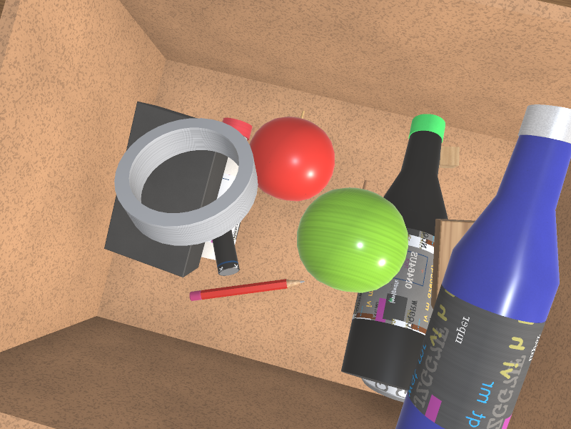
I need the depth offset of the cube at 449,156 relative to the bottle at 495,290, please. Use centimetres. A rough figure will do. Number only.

19

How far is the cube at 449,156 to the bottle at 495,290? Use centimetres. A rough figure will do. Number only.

22

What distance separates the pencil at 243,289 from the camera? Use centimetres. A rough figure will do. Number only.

45

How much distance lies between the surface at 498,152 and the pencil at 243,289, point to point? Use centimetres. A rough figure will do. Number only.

30

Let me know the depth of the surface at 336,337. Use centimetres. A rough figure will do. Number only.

45

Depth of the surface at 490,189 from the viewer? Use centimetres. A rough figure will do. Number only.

45

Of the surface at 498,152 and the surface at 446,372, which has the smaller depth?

surface at 446,372

